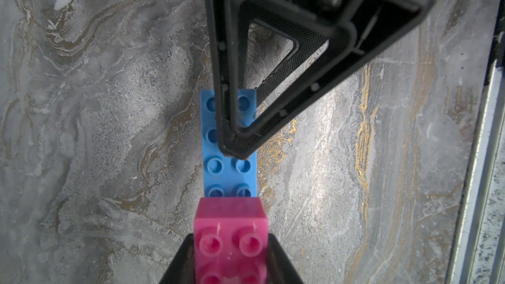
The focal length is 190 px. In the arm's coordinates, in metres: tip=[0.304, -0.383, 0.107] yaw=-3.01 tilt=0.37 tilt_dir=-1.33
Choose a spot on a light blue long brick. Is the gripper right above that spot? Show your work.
Light blue long brick: at (229, 169)
Spot straight below the gripper: (232, 245)
Gap right in the picture ≈ -0.003 m
Gap up in the picture ≈ 0.034 m
Picture right, in the arm's axes = (cos(yaw), sin(yaw)) = (cos(-3.01), sin(-3.01)) = (-0.991, -0.131)
Picture up, in the arm's axes = (-sin(yaw), cos(yaw)) = (0.131, -0.991)
Move = gap right × picture right + gap up × picture up = -0.003 × (-0.991, -0.131) + 0.034 × (0.131, -0.991) = (0.007, -0.033) m
Goal = tip + move = (0.304, -0.383) + (0.007, -0.033) = (0.311, -0.416) m
Length of the move = √(0.007² + (-0.033)²) = 0.034 m
Lined up (within 0.02 m)? 0.034 ≥ 0.02, so no
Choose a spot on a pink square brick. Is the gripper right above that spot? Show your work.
Pink square brick: at (229, 226)
Spot straight below the gripper: (232, 245)
Gap right in the picture ≈ -0.001 m
Gap up in the picture ≈ 0.018 m
Picture right, in the arm's axes = (cos(yaw), sin(yaw)) = (cos(-3.01), sin(-3.01)) = (-0.991, -0.131)
Picture up, in the arm's axes = (-sin(yaw), cos(yaw)) = (0.131, -0.991)
Move = gap right × picture right + gap up × picture up = -0.001 × (-0.991, -0.131) + 0.018 × (0.131, -0.991) = (0.003, -0.018) m
Goal = tip + move = (0.304, -0.383) + (0.003, -0.018) = (0.307, -0.401) m
Length of the move = √(0.003² + (-0.018)²) = 0.018 m
Lined up (within 0.02 m)? 0.018 < 0.02, so yes
